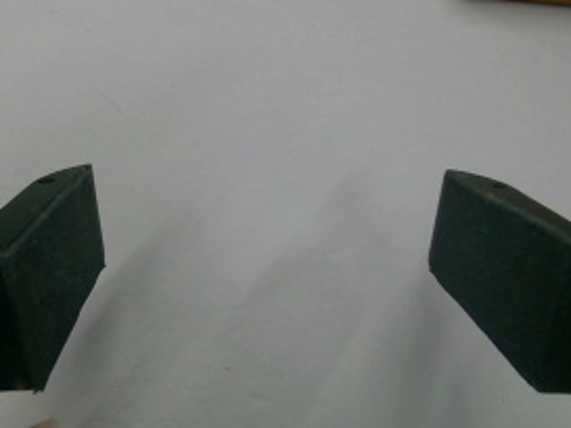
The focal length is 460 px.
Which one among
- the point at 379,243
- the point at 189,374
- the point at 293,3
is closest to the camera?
the point at 189,374

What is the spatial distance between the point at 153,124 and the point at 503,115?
113mm

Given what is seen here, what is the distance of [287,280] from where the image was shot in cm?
12.0

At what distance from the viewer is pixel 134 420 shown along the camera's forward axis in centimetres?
9.9

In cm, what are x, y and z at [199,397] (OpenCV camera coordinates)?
(-2.0, 4.3, 10.4)

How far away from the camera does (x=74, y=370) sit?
10.2cm

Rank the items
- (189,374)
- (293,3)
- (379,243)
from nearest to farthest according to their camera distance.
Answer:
(189,374)
(379,243)
(293,3)

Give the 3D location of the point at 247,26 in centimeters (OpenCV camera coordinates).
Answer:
(-1.4, -6.8, 16.1)

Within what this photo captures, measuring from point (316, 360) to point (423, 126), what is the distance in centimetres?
8.3

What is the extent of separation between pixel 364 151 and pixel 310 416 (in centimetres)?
7.8

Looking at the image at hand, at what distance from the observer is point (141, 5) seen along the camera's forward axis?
160mm

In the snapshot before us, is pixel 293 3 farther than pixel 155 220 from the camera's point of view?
Yes

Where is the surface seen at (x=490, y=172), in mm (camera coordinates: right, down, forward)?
(62, -13, 145)

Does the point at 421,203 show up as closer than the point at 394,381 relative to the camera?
No

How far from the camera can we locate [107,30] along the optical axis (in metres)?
0.152

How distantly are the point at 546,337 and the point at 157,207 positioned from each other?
0.093 metres

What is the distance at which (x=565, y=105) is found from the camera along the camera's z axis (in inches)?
6.38

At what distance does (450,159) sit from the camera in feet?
0.476

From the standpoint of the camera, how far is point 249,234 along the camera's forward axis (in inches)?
4.90

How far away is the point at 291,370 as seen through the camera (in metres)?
0.110

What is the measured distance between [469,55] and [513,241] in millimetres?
106

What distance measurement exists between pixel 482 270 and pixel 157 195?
8.3 cm

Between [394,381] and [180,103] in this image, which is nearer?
[394,381]
